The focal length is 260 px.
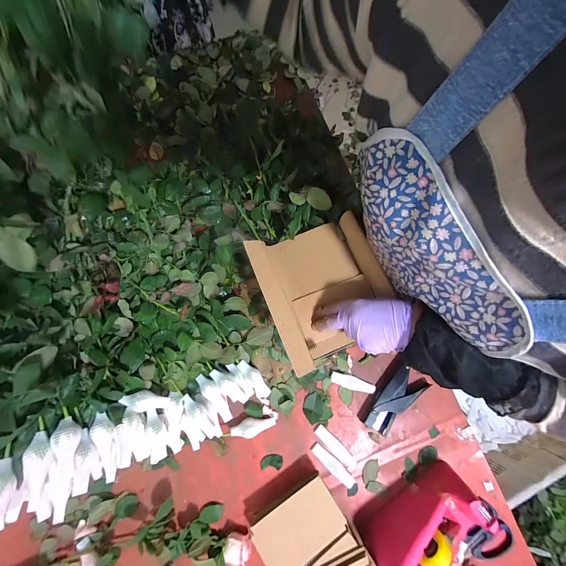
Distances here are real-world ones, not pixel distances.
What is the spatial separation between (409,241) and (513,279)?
9.1 cm

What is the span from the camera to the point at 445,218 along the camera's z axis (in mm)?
229

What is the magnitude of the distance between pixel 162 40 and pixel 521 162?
128.8 cm

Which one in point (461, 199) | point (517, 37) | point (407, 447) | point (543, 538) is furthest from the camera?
point (543, 538)

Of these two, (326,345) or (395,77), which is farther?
(326,345)

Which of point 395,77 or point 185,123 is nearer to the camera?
point 395,77

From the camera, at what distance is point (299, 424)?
52.0 centimetres

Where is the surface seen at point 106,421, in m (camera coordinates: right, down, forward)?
(-0.289, 0.228, 0.426)

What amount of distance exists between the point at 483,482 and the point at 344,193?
0.640 m

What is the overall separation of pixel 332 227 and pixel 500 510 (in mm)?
586

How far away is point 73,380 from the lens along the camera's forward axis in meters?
0.408

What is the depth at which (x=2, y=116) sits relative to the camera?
317mm

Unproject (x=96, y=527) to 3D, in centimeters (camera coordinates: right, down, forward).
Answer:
(-33.5, 43.8, 46.6)

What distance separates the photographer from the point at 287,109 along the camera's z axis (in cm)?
67.7

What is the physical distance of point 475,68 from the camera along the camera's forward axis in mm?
171

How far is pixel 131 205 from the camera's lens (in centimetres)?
55.7

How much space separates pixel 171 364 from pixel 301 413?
0.271 m

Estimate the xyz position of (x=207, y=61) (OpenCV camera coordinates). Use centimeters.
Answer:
(-20.4, -59.9, 70.5)

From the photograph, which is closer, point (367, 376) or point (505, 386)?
point (505, 386)

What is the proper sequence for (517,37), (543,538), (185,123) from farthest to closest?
(543,538), (185,123), (517,37)

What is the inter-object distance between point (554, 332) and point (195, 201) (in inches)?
22.14

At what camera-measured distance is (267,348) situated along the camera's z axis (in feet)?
1.719

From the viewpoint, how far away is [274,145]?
1.755 feet
